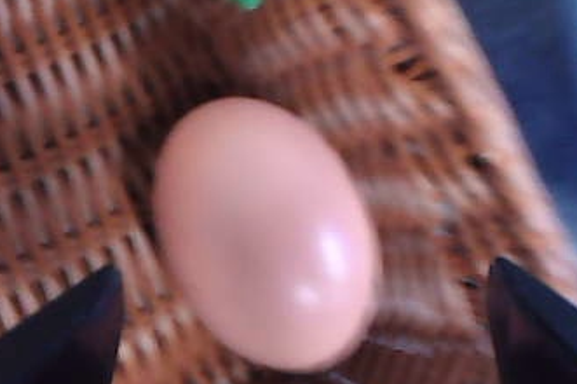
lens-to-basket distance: 0.183m
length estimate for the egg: 0.062m
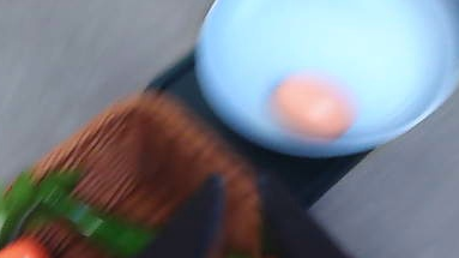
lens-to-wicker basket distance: 0.396m
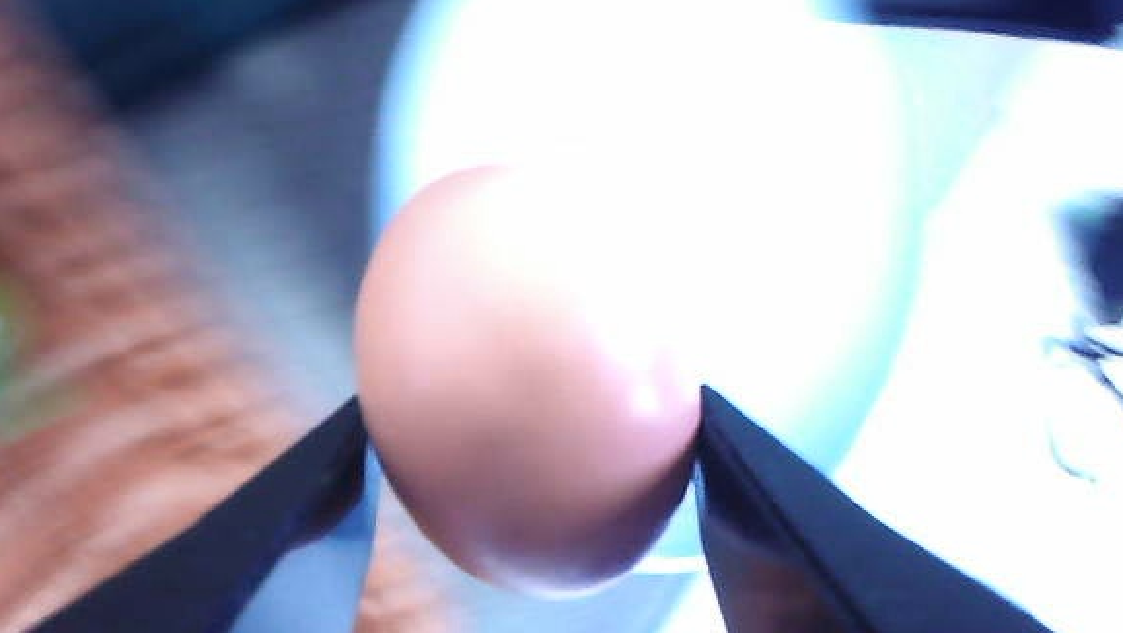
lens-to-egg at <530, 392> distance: 0.095m
